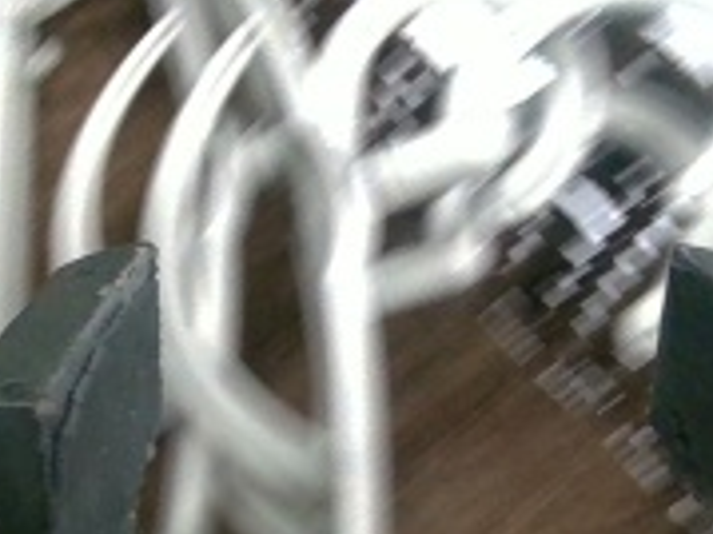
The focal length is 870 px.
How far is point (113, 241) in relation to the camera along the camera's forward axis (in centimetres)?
27.0

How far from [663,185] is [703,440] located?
12.6 centimetres

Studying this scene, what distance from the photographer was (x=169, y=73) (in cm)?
30.4

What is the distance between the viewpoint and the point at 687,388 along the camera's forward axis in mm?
96

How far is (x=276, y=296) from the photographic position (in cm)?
27.1

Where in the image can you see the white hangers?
(288,372)

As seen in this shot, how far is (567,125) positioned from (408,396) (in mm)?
103

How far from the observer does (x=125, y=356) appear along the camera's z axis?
0.282 feet

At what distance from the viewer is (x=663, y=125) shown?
187 millimetres

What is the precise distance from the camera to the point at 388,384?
0.867 feet

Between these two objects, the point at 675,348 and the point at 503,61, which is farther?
the point at 503,61

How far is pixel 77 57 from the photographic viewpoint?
302 millimetres

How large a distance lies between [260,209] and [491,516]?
11.9 cm

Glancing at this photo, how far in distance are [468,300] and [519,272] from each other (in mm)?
25

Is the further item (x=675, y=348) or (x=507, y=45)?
(x=507, y=45)

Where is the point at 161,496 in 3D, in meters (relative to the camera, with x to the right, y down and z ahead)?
(-0.053, 0.063, 0.236)

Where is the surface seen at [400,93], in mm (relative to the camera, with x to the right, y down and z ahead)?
(13, -52, 260)

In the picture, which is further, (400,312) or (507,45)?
(400,312)
